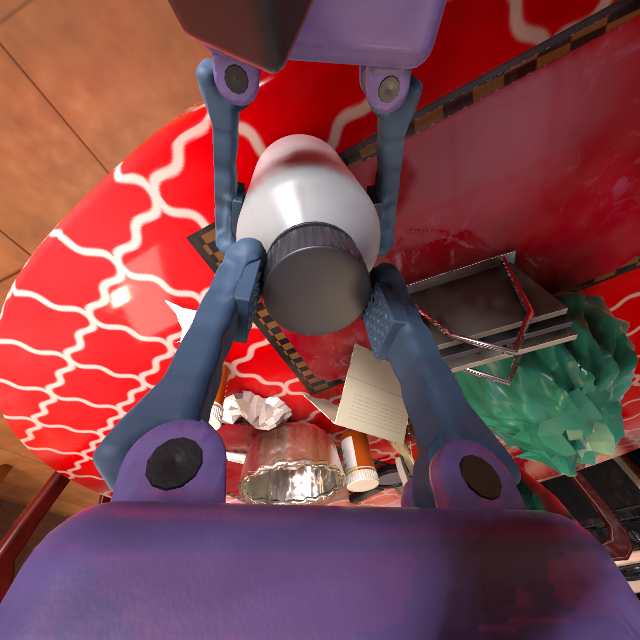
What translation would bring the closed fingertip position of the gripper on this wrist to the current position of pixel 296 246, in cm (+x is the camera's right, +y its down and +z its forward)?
(-0.7, -1.0, -2.5)

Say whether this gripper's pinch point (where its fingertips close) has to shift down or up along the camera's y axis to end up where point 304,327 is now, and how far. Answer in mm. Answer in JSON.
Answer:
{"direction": "down", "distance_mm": 23}

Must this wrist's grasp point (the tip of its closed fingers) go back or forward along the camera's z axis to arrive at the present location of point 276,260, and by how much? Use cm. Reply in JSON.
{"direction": "back", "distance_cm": 2.0}

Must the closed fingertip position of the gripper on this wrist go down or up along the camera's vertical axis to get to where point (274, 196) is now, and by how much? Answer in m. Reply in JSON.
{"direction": "up", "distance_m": 0.039}

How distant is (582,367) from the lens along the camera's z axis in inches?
10.68

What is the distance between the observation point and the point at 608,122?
9.47 inches

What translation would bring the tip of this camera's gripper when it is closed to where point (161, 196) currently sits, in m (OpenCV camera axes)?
(-0.136, -0.089, 0.112)

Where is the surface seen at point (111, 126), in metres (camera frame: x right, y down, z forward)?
(-0.597, -0.554, 0.807)

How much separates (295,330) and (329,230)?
48mm

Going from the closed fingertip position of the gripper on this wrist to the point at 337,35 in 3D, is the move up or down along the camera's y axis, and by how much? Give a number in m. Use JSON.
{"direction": "up", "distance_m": 0.080}

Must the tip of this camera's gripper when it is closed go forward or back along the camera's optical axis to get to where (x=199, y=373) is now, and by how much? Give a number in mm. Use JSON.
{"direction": "back", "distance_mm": 64}

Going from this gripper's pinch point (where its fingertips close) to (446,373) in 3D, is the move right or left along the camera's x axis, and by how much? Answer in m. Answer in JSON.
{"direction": "right", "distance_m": 0.043}

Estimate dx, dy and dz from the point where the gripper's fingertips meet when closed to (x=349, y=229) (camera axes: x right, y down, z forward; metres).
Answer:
(0.016, -0.025, 0.001)

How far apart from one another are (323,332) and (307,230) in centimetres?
4.8

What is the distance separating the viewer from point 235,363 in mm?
391

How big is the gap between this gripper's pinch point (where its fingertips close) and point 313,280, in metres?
0.017

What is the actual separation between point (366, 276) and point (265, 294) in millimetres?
43

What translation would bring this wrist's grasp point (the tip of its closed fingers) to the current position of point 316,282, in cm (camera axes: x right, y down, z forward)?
(0.1, 0.3, -1.6)

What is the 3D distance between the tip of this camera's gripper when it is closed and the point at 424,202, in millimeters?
193

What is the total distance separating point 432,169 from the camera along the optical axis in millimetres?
251
